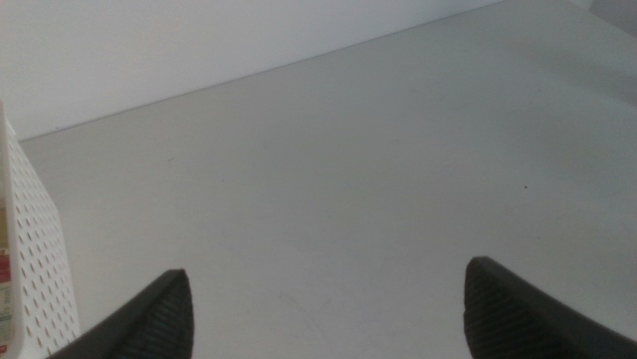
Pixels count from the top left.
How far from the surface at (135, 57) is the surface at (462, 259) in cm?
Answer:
45.4
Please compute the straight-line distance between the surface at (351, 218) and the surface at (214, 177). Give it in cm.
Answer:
17.0
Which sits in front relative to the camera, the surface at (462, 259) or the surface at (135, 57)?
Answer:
surface at (462, 259)
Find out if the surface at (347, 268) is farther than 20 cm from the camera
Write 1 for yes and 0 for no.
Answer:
1
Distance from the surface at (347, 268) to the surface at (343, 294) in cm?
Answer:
2.8
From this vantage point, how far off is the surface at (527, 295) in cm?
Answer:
9.3
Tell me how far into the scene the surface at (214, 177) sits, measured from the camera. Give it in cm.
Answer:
52.6
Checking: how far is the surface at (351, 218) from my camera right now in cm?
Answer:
48.0
